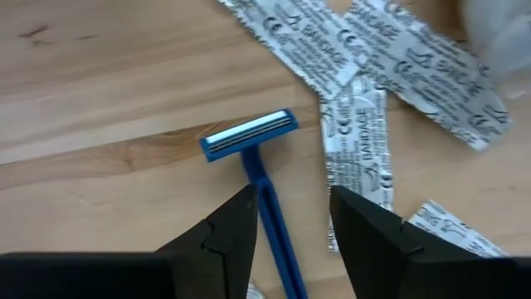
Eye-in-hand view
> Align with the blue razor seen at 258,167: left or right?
left
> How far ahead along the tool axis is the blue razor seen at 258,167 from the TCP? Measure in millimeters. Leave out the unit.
17
